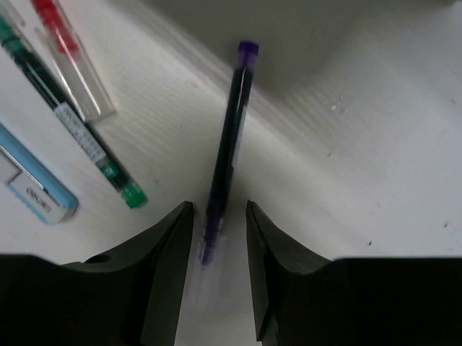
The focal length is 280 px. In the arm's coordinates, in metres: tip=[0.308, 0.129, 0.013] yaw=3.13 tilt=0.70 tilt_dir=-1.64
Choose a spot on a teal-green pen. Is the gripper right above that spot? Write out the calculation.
Teal-green pen: at (15, 45)
Going straight down, the gripper lands at: (219, 208)
Gap right in the image ≈ -0.092 m
Gap up in the image ≈ 0.079 m
Image right, in the arm's axes = (cos(yaw), sin(yaw)) = (cos(3.13), sin(3.13)) = (-1.000, 0.012)
Image up, in the arm's axes = (-sin(yaw), cos(yaw)) = (-0.012, -1.000)
Move = gap right · image right + gap up · image up = -0.092 · (-1.000, 0.012) + 0.079 · (-0.012, -1.000) = (0.091, -0.080) m
Target = tip + move = (0.308, 0.129) + (0.091, -0.080) = (0.399, 0.049) m
Distance to move = √(0.091² + (-0.080)²) = 0.121 m
Lined up (within 0.02 m)? 0.121 ≥ 0.02, so no
